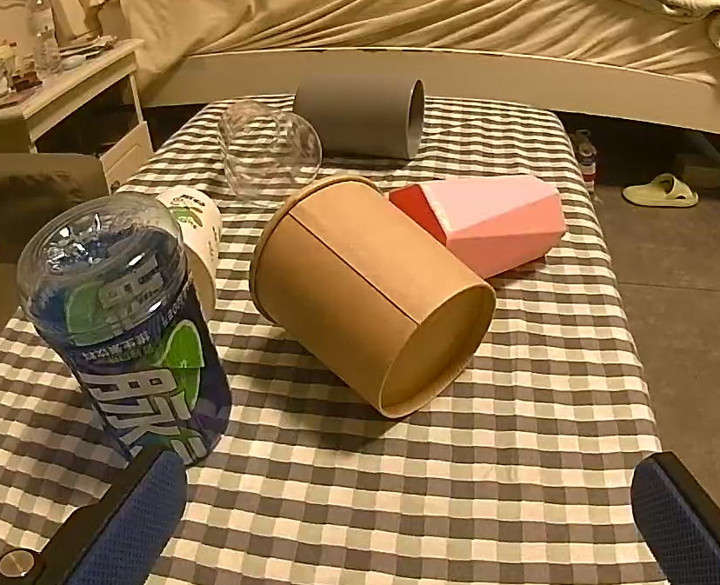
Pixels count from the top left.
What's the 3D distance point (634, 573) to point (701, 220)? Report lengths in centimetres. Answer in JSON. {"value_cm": 143.2}
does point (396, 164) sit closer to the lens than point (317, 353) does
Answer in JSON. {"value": false}
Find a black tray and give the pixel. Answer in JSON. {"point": null}
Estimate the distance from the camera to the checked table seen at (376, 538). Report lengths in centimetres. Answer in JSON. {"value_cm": 20.0}
